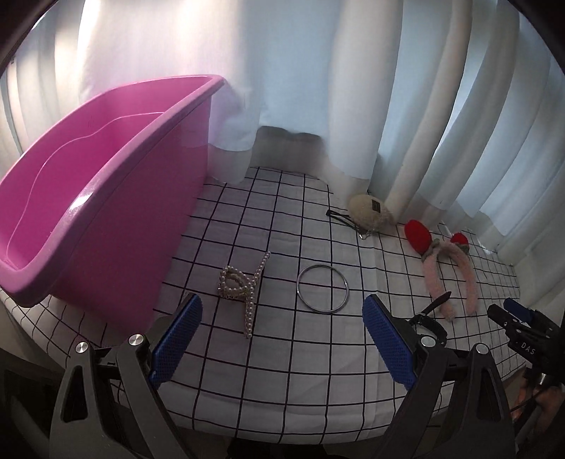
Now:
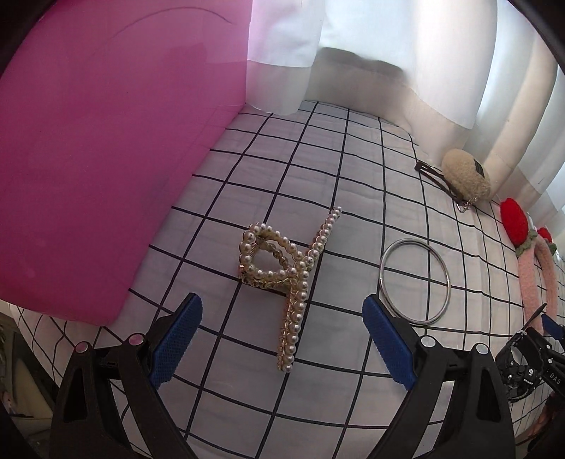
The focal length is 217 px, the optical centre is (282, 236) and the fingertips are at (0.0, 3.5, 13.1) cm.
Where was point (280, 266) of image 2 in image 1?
[239, 286]
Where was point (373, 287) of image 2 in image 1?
[294, 294]
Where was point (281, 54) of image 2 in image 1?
[231, 141]
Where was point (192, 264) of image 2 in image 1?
[190, 290]
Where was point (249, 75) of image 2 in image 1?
[209, 155]
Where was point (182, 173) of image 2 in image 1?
[175, 235]
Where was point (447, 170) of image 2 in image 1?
[350, 212]
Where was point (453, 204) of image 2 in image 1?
[356, 234]
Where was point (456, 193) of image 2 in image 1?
[359, 226]
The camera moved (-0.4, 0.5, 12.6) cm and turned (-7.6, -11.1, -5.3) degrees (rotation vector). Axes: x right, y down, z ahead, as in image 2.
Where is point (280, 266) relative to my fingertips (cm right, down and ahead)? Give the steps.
In image 1: (239, 286)
Lens distortion: too large to triangulate
Estimated depth ≈ 14.6 cm
Right of the camera = (x − centre x) × depth / focal length = (280 − 282) × 14.6 / 217 = -0.1 cm
Down from the camera = (y − centre y) × depth / focal length = (266 − 236) × 14.6 / 217 = 2.0 cm
From the fingertips = (right, down, depth) − fingertips = (-0.1, 2.0, 14.6) − (0.0, 3.5, 13.1) = (-0.1, -1.5, 1.5) cm
Between the fingers? no
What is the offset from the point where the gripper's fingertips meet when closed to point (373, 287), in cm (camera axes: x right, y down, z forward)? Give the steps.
In image 1: (294, 294)
Lens distortion: too large to triangulate
Estimated depth ≈ 14.1 cm
Right of the camera ≈ 6.5 cm
Down from the camera ≈ 3.6 cm
From the fingertips = (right, down, depth) − fingertips = (6.5, 3.6, 14.1) − (0.0, 3.5, 13.1) = (6.5, 0.1, 1.0) cm
Between the fingers? no
